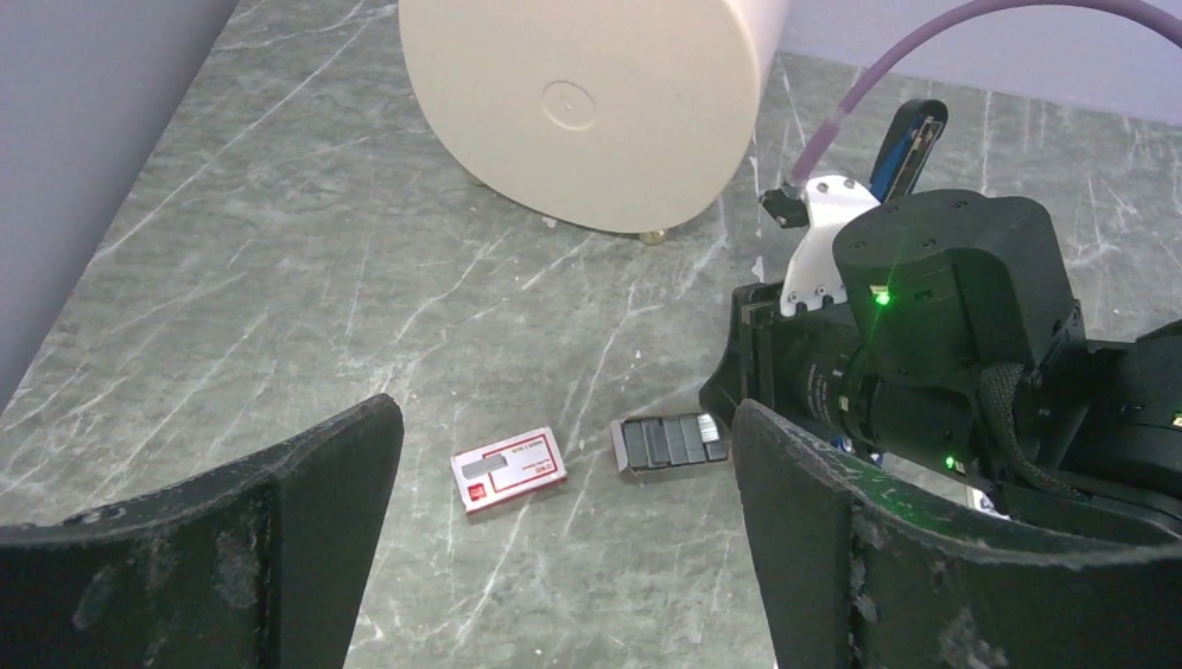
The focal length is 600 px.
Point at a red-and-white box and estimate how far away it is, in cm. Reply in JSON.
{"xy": [510, 467], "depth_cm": 38.7}
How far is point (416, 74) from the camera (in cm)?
39.4
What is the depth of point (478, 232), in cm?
48.4
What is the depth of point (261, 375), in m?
0.41
